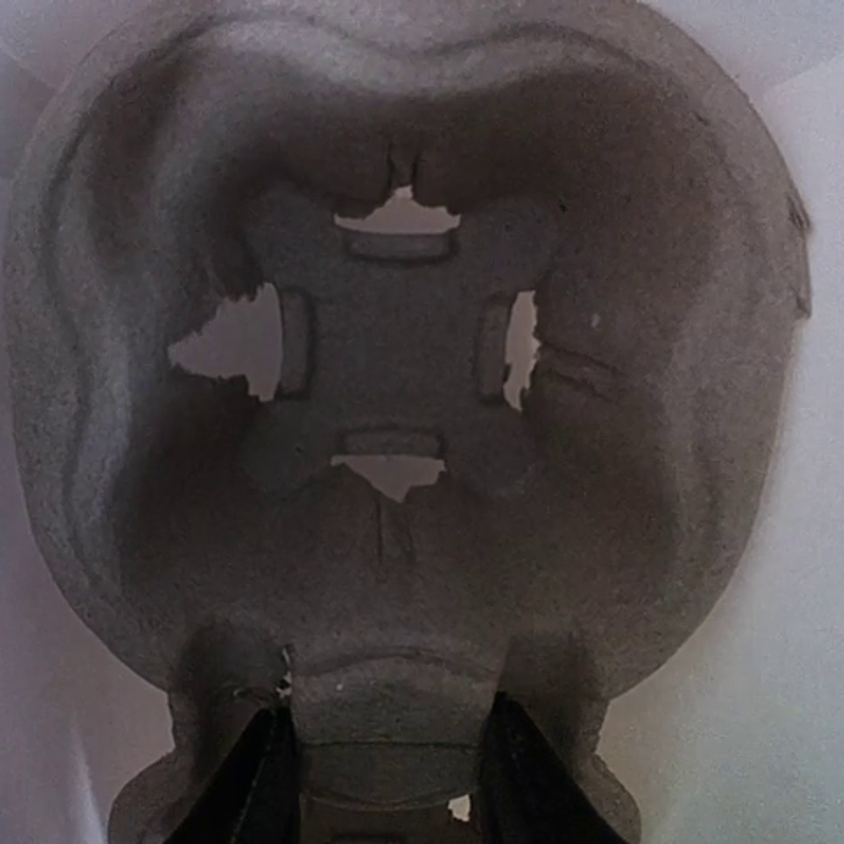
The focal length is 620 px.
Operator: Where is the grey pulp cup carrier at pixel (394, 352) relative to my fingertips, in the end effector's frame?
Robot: 0.1in right; 2.0in up; 1.6in forward
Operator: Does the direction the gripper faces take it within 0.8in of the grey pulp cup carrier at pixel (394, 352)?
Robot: No
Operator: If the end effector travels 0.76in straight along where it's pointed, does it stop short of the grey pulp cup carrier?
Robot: Yes
